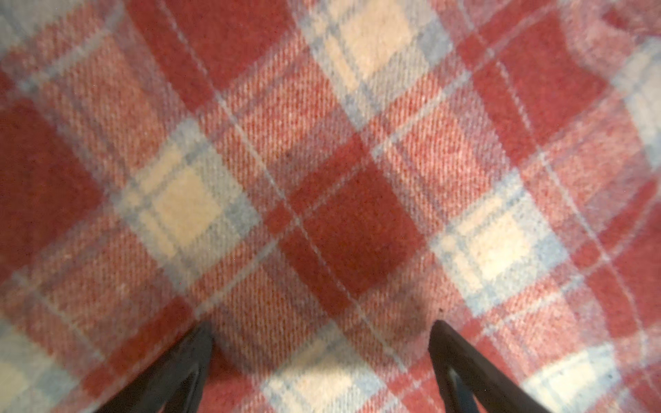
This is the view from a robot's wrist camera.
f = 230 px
From the end effector fingertips to the cloth at <322, 175> it is 61 millimeters.
